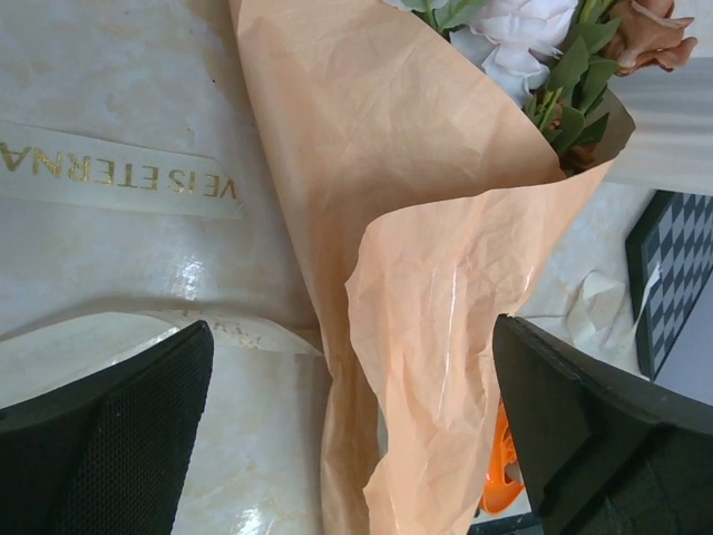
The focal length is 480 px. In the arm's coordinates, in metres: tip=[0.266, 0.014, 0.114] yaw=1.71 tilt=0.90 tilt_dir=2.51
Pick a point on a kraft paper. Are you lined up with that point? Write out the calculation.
Kraft paper: at (381, 83)
Where the gripper would land if lowered vertically: (213, 264)
Offset right in the image ≈ 0.064 m
Offset up in the image ≈ 0.080 m
Image right, in the arm's axes = (cos(yaw), sin(yaw)) = (cos(1.71), sin(1.71)) = (-0.139, 0.990)
Image up, in the arm's axes = (-sin(yaw), cos(yaw)) = (-0.990, -0.139)
Move = offset right × image right + offset up × image up = 0.064 × (-0.139, 0.990) + 0.080 × (-0.990, -0.139) = (-0.088, 0.052) m
Target = tip + move = (0.266, 0.014) + (-0.088, 0.052) = (0.178, 0.066) m
Length of the move = √((-0.088)² + 0.052²) = 0.102 m
Lined up (within 0.02 m)? 0.102 ≥ 0.02, so no
